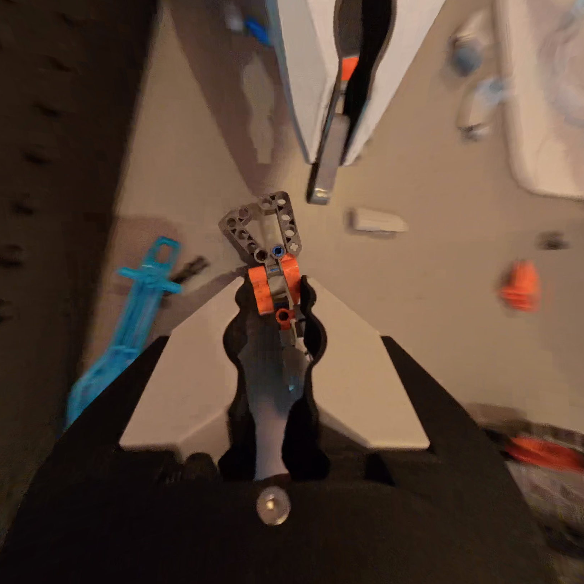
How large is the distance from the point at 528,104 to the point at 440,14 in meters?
0.106

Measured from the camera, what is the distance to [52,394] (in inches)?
4.28

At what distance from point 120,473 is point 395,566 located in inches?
2.00

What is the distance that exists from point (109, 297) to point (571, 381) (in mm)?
357

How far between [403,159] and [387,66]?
0.127m

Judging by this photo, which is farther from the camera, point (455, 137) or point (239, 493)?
point (455, 137)

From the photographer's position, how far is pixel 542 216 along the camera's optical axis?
26.5 cm

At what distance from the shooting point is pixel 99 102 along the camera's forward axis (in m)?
0.129

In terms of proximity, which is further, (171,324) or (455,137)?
(455,137)

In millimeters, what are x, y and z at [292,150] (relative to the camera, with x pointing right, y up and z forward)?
(-1, 86, 182)

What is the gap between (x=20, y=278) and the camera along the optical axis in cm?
10.6

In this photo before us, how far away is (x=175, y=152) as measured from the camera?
0.155m

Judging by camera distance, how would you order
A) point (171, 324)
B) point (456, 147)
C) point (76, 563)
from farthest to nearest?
point (456, 147), point (171, 324), point (76, 563)

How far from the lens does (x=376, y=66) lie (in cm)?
9.5

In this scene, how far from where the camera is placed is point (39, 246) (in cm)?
11.0

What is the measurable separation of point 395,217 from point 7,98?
0.201 metres

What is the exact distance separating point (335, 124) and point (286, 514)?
0.366 feet

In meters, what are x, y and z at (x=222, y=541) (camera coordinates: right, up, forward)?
(-0.011, -0.039, 0.043)

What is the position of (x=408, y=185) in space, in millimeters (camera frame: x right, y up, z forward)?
(81, 74, 214)

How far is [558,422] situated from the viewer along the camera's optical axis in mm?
246

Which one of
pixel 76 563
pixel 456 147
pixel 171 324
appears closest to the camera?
pixel 76 563

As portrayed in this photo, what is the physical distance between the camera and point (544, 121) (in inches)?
10.79

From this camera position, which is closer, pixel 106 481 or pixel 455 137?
pixel 106 481
